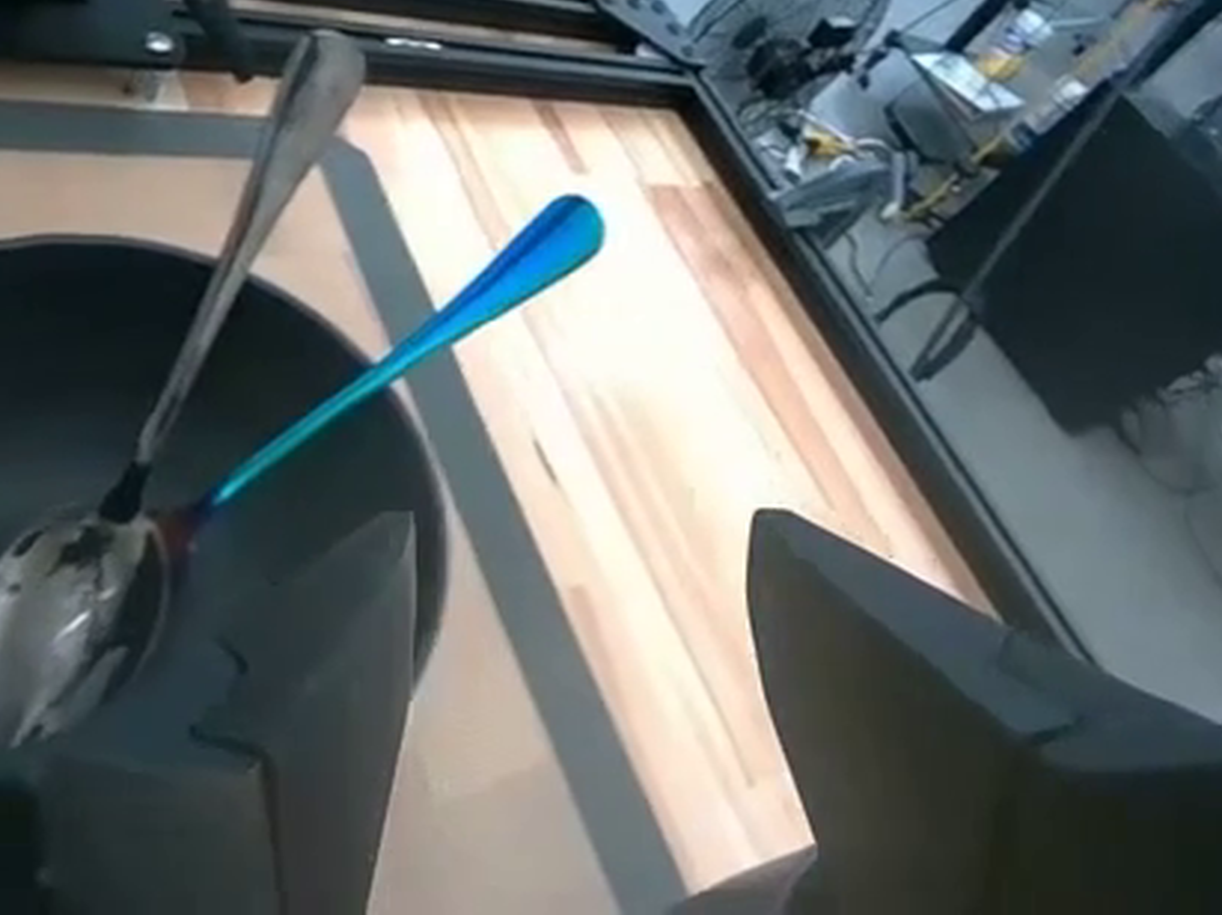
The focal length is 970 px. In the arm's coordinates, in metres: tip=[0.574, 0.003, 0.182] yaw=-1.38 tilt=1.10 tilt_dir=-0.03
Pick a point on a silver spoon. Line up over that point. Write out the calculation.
Silver spoon: at (200, 355)
Where the gripper would land: (238, 895)
Error right in the image ≈ -0.044 m
Error up in the image ≈ 0.106 m
Image right, in the arm's axes = (cos(yaw), sin(yaw)) = (cos(-1.38), sin(-1.38)) = (0.190, -0.982)
Image up, in the arm's axes = (-sin(yaw), cos(yaw)) = (0.982, 0.190)
Move = error right × image right + error up × image up = -0.044 × (0.190, -0.982) + 0.106 × (0.982, 0.190) = (0.096, 0.063) m
Goal = tip + move = (0.574, 0.003) + (0.096, 0.063) = (0.670, 0.066) m
Distance to move = √(0.096² + 0.063²) = 0.115 m
Lined up before moving (within 0.02 m)? 0.115 ≥ 0.02, so no
